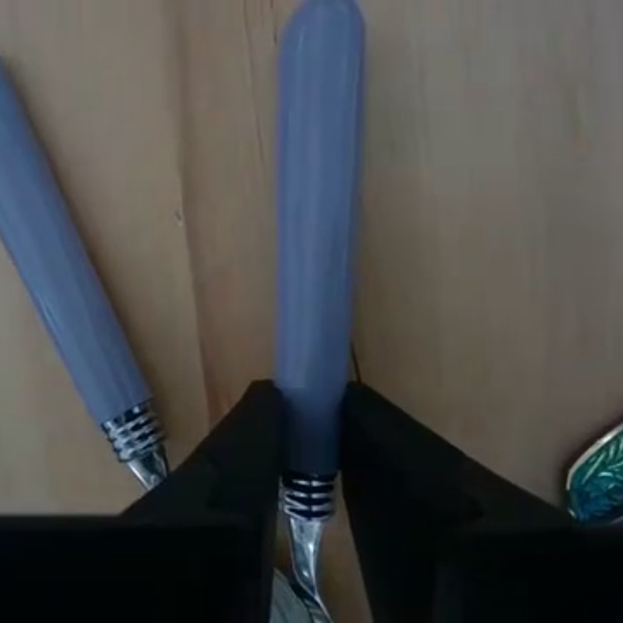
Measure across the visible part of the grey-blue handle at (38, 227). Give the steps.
Physical span ≈ 1.3 cm
Endpoints: (4, 245), (68, 213)
Apparent span = √((68 - 4)² + (245 - 213)²) = 72 px
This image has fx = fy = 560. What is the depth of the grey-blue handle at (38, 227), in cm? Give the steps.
Depth = focal length · physical span / apparent span = 560 · 1.3 / 72 = 10.1 cm
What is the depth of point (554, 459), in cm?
9.2
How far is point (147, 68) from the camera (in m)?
0.098
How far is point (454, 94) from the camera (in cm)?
9.0
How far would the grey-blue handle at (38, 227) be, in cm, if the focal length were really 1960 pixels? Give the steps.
Depth = focal length · physical span / apparent span = 1960 · 1.3 / 72 = 35.4 cm
